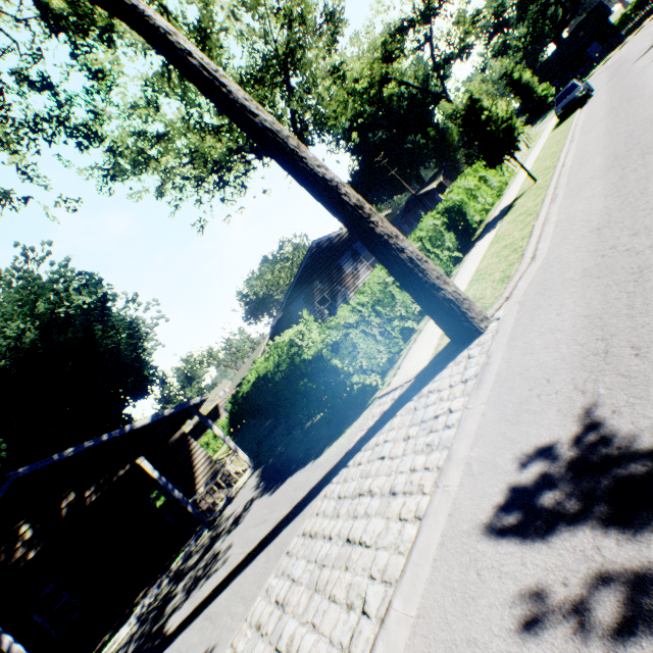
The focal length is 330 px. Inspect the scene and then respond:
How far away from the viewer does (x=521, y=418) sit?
151 inches

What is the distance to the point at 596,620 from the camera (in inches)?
79.9

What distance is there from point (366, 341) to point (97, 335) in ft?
60.9

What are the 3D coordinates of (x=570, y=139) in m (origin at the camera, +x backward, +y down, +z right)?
(-15.69, -9.00, 11.74)

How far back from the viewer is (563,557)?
2428 millimetres

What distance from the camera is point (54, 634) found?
40.6 ft

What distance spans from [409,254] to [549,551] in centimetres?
513

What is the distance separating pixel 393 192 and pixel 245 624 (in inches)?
3112

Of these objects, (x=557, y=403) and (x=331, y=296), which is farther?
(x=331, y=296)

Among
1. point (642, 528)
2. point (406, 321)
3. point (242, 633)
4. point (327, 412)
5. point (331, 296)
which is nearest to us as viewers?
point (642, 528)

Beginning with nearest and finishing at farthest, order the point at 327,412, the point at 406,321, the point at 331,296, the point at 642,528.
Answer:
1. the point at 642,528
2. the point at 327,412
3. the point at 406,321
4. the point at 331,296

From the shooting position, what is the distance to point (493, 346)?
575 cm

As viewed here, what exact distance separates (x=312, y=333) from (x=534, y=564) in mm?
7165

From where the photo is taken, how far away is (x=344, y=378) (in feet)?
28.1

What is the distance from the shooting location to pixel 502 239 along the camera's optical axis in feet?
35.0

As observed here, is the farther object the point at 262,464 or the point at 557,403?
the point at 262,464

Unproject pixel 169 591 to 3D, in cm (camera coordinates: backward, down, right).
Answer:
(-970, 786, -465)

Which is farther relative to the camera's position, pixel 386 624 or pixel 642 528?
pixel 386 624

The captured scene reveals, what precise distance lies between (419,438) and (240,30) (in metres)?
11.1

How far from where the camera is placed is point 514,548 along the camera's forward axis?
2.76 m

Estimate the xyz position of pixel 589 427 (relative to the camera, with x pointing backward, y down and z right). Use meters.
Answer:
(-3.09, 0.95, 2.48)

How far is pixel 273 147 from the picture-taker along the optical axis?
6.46m

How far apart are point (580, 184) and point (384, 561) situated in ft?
35.3
